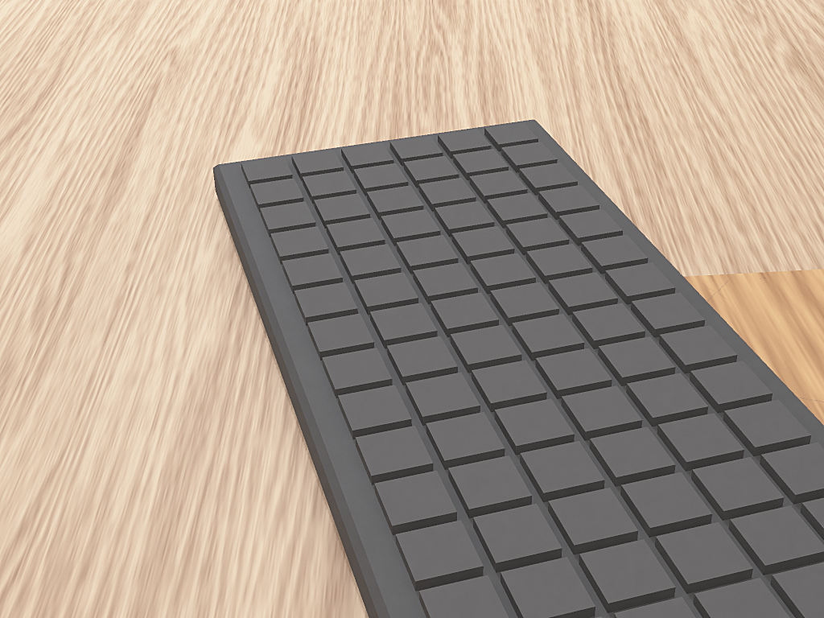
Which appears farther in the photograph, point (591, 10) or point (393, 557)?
point (591, 10)

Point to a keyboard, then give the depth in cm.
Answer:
(521,389), 33.7 cm

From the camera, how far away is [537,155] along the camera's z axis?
18.10 inches

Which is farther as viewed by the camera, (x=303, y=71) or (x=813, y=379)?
(x=303, y=71)

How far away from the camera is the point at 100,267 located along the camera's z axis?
43.1 centimetres

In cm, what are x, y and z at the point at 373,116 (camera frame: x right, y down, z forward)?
(-1.6, -8.3, 53.6)

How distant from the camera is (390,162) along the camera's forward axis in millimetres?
460

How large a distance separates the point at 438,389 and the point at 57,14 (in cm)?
41.2

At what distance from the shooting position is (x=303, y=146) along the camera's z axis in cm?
51.1

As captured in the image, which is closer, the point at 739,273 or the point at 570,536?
the point at 570,536

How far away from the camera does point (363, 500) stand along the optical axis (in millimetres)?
305

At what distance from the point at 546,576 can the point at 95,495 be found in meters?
0.126

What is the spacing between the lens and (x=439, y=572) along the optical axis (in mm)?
279

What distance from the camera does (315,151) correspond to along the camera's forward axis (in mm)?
474

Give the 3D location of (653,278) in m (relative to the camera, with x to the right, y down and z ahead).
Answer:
(0.074, -0.010, 0.385)

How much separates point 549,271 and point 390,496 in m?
0.115

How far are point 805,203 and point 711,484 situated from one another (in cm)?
19.2

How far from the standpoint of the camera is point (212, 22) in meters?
0.641
